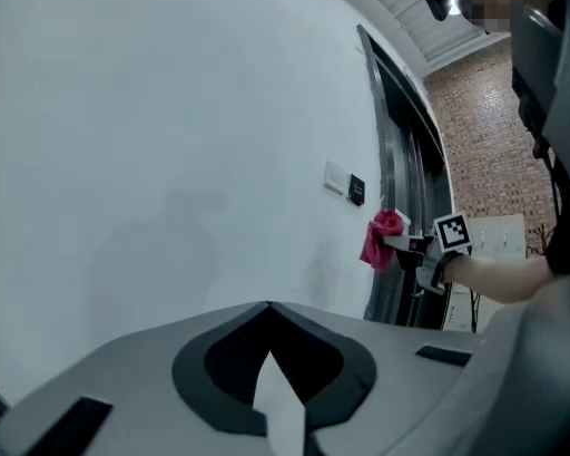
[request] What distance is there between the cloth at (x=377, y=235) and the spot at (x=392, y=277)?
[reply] 93.4 cm
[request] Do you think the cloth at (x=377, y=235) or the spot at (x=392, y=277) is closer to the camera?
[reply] The cloth at (x=377, y=235)
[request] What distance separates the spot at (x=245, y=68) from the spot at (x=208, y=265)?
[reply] 50.4 cm
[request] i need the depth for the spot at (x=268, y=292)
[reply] 36.0 cm
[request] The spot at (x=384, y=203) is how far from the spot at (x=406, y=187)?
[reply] 90.2 cm
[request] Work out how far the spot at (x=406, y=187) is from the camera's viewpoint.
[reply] 120.2 cm
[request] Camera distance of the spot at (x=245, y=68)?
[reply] 33.1 cm
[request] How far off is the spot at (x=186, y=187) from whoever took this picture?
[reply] 27.6 cm
